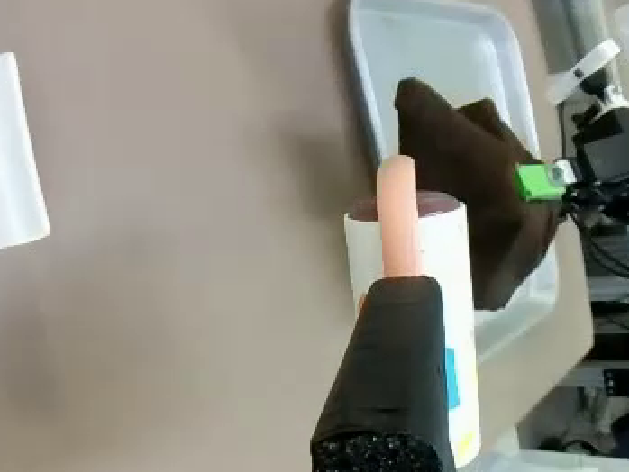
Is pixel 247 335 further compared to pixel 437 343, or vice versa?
pixel 247 335

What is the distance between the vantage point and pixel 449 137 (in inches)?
15.93

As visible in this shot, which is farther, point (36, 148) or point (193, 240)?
point (193, 240)

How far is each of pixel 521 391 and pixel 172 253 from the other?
485 millimetres

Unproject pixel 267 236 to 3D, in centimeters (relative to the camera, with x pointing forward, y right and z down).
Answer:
(47.2, -3.4, 0.0)

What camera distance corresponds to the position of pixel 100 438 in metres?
0.357

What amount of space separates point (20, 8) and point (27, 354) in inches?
8.00

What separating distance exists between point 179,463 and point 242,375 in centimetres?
7.7

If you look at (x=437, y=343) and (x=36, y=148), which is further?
(x=36, y=148)

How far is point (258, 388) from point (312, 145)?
7.64 inches

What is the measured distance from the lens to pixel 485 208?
1.359 feet

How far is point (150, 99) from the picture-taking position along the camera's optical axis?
41.4 cm

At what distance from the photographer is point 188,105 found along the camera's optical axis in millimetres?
435

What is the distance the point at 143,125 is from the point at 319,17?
8.21 inches

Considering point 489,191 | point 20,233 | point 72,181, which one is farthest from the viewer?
point 489,191

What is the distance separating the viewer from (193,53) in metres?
0.443

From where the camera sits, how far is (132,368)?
381 mm

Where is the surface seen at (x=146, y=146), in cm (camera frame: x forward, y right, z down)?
(40.8, -10.6, -5.8)

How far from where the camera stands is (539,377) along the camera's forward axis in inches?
29.93

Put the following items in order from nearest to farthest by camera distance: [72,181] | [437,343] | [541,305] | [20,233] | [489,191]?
[437,343] < [20,233] < [72,181] < [489,191] < [541,305]

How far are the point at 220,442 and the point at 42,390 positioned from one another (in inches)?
5.20

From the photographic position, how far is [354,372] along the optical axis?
0.109 metres

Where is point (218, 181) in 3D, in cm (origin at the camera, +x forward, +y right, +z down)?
(44.6, -6.5, -3.8)
